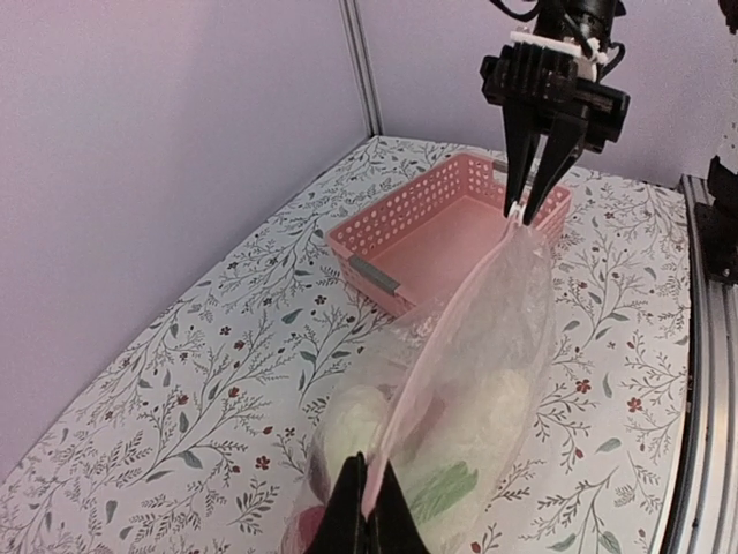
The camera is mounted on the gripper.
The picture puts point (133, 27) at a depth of 16.3 in.
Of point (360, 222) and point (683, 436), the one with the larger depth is point (360, 222).
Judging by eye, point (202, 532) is 12.5 in from the camera.
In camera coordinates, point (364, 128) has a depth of 36.9 in.
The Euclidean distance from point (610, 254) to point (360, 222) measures 14.4 in.
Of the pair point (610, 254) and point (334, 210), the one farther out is point (334, 210).
